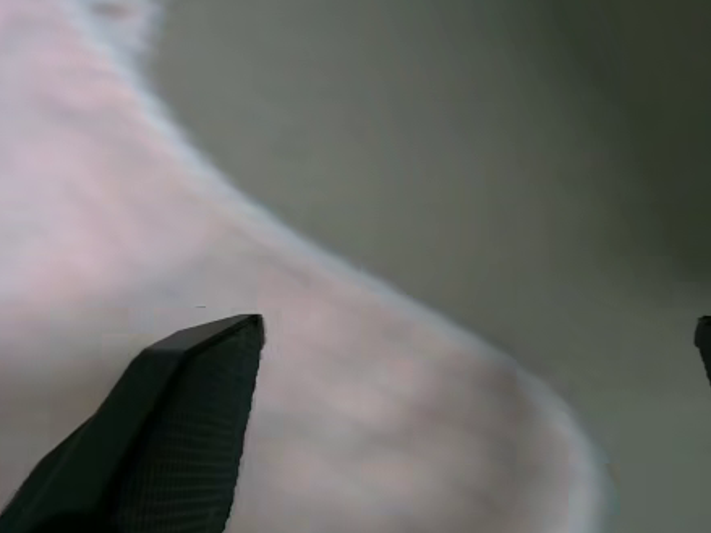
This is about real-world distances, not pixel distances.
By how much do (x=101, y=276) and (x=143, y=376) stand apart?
92 millimetres

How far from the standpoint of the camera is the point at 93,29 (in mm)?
202

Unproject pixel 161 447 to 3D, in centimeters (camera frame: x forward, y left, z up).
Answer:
(6.6, 2.0, -1.9)

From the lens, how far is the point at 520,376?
139mm

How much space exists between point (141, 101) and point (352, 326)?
0.093m

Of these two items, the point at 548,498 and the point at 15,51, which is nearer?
the point at 548,498

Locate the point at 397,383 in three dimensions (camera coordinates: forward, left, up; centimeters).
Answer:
(14.0, -0.9, -2.6)

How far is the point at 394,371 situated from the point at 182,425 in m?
0.076

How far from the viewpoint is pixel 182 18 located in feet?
0.688

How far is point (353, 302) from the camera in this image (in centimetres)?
15.3

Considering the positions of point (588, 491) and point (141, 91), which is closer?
point (588, 491)

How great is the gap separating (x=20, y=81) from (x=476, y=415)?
154 millimetres

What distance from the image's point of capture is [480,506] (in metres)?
0.123

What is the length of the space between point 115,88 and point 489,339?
0.416 feet

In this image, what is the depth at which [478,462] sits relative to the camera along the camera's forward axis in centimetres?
12.8

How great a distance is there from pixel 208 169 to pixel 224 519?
0.365ft

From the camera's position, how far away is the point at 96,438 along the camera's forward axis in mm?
66

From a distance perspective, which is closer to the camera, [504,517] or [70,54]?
[504,517]

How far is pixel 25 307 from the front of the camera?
0.154 meters

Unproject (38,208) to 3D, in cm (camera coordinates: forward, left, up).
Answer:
(16.8, 7.9, 1.5)

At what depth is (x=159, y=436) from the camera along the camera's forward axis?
2.62 inches
